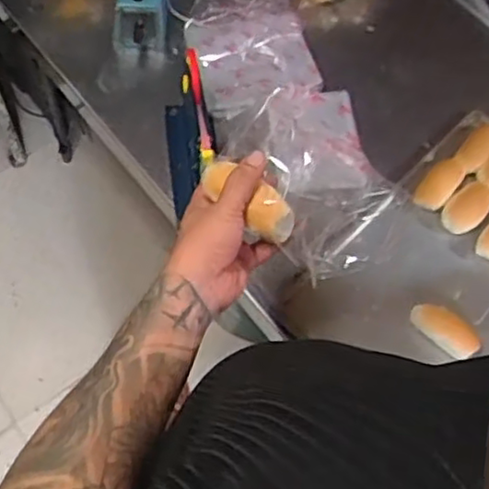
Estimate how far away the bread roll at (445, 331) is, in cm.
82.8
